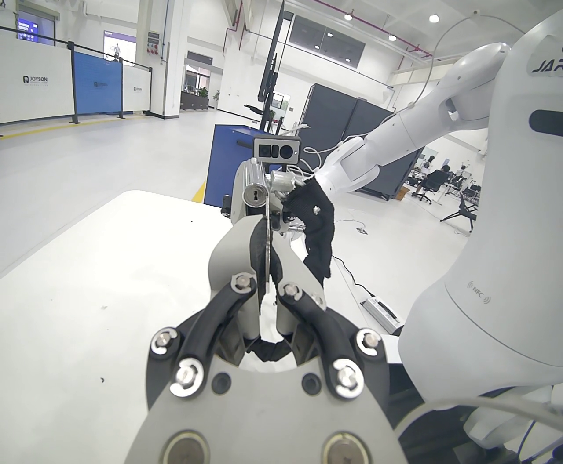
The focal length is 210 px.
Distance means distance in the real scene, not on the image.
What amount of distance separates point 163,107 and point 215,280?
609.1 centimetres

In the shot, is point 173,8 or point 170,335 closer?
point 170,335

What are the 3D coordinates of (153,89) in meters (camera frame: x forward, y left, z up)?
(4.625, 2.642, 3.339)

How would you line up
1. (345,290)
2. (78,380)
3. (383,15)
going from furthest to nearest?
(383,15), (345,290), (78,380)

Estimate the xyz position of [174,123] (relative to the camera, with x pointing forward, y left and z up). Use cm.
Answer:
(507.8, 233.6, 277.1)

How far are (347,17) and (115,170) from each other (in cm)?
651.9

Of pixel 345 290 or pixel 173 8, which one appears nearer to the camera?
pixel 345 290

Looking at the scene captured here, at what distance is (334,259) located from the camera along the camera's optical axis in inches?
75.65

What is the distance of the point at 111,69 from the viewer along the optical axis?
11.215ft

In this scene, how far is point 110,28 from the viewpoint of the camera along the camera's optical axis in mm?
4036

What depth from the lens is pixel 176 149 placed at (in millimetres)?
3362

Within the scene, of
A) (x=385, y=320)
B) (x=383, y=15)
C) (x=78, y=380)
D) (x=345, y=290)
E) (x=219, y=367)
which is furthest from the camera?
(x=383, y=15)

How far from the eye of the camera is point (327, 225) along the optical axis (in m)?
0.19

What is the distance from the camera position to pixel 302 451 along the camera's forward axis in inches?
1.87

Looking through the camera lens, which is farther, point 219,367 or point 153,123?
point 153,123

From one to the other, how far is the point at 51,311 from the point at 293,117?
652.4 cm

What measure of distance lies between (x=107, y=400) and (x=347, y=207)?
3.51 meters

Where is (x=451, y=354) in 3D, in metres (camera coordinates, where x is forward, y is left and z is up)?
(0.316, -0.291, -0.190)

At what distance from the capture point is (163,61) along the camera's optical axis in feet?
14.20

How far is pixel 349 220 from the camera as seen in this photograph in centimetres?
289.4

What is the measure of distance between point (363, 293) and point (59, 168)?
9.649ft

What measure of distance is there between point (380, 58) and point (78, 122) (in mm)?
7308

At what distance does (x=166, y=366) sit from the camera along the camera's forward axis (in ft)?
0.21
